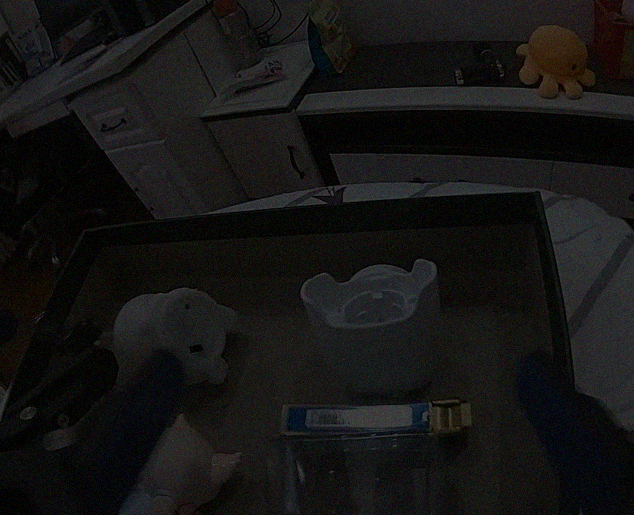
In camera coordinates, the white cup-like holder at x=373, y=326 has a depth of 14.5 cm.
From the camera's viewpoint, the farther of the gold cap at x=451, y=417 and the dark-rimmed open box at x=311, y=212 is the dark-rimmed open box.
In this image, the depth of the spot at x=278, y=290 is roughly 23.3 cm.
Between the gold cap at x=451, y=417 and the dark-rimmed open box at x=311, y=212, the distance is 11.3 cm.
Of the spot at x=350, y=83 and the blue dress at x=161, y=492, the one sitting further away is the spot at x=350, y=83.
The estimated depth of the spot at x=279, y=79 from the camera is 103.9 cm.
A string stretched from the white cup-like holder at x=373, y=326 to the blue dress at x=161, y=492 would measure 11.5 cm.
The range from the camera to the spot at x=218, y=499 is 16.6 cm.
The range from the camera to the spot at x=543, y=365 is 9.2 cm.
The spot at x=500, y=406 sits 15.6 cm from the camera.
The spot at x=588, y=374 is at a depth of 14.8 cm.
